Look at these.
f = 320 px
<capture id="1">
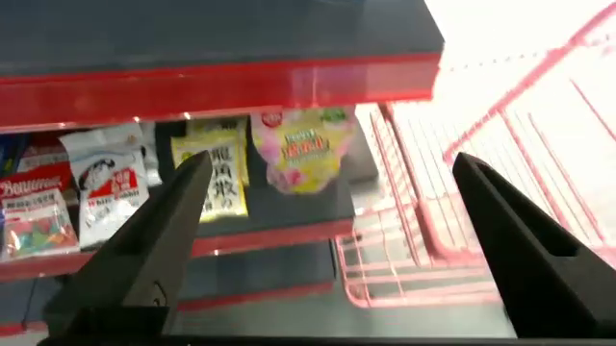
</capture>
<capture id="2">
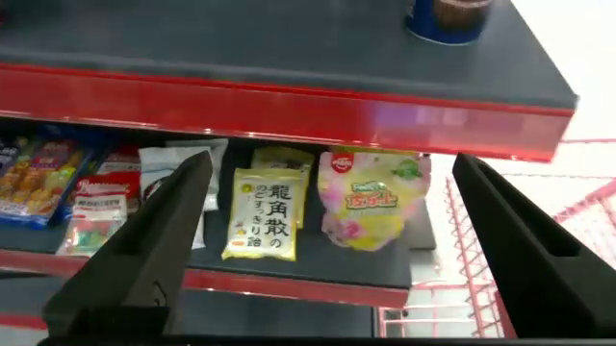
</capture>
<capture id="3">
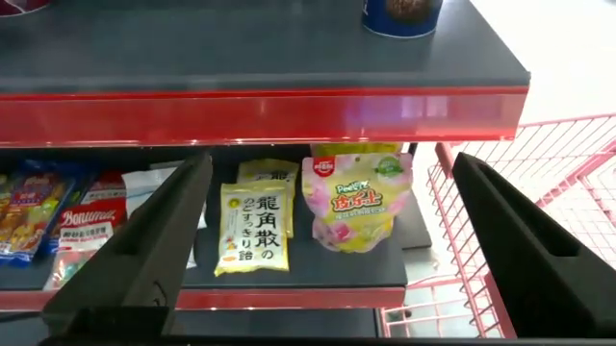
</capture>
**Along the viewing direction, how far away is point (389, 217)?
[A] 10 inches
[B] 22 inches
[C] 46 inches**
[B] 22 inches

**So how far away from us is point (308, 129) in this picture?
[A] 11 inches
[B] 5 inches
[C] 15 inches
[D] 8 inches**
[A] 11 inches

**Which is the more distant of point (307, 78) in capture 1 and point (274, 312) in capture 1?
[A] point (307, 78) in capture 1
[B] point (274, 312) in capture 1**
[B] point (274, 312) in capture 1

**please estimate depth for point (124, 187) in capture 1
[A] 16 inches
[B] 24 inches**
[B] 24 inches

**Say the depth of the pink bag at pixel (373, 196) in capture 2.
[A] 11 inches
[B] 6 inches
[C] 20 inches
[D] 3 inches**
[C] 20 inches

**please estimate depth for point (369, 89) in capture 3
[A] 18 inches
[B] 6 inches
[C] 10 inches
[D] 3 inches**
[C] 10 inches

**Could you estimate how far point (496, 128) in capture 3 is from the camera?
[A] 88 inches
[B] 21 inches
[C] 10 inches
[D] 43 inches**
[C] 10 inches

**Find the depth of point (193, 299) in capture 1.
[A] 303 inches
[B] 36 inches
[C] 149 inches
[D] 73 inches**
[B] 36 inches

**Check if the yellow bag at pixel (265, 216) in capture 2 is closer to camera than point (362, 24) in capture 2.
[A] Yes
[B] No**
[B] No

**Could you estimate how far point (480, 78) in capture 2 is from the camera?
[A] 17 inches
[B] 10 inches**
[B] 10 inches

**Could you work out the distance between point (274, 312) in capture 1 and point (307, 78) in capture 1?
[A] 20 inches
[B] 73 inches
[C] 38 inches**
[C] 38 inches

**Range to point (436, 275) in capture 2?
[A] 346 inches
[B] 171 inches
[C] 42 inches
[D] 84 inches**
[C] 42 inches

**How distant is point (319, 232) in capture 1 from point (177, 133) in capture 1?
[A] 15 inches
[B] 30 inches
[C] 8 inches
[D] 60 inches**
[A] 15 inches

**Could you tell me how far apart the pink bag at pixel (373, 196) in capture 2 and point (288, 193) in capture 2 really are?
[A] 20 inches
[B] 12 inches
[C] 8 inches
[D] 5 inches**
[C] 8 inches

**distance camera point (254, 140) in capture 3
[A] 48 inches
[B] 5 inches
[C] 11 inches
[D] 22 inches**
[C] 11 inches

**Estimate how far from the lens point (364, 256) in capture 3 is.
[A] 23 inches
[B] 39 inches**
[A] 23 inches

